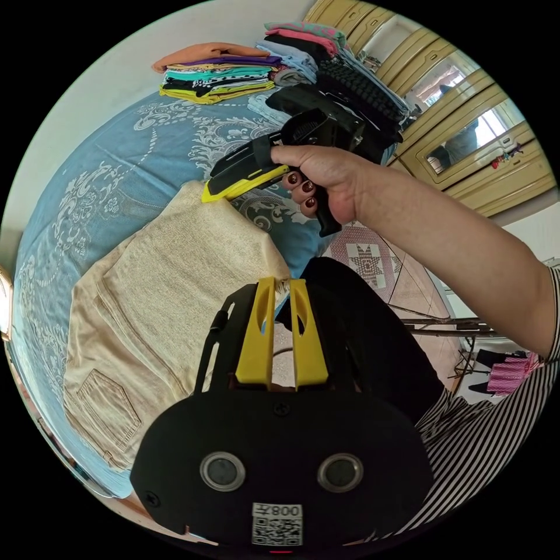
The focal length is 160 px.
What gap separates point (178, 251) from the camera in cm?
28.4

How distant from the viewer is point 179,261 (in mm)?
285

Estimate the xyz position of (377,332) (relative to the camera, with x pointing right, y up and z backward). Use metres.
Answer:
(0.187, -0.092, -0.284)

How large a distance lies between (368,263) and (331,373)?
5.090 ft

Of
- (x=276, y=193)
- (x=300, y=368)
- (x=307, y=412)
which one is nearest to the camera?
(x=307, y=412)

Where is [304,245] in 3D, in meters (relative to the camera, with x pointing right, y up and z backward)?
(0.051, 0.098, -0.387)

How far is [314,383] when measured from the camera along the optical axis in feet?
0.203

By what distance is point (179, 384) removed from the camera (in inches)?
10.23

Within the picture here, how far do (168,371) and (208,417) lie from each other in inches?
12.88

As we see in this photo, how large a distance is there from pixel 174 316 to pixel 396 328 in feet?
1.496

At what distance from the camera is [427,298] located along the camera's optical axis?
166.3 centimetres

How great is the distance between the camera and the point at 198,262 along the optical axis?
288mm

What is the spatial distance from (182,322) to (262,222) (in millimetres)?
282

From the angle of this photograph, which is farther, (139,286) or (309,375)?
(139,286)

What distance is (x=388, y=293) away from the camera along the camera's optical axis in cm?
141.6

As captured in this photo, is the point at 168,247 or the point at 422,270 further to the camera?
the point at 422,270

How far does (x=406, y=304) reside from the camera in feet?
4.863

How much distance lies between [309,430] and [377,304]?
342 mm

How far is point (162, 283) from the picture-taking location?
27.4cm

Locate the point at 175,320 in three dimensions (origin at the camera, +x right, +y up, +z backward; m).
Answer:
(-0.212, -0.068, -0.275)

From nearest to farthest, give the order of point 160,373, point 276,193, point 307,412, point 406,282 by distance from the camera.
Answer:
point 307,412 → point 160,373 → point 276,193 → point 406,282

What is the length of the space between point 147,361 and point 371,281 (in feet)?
5.162

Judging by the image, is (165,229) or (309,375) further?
(165,229)
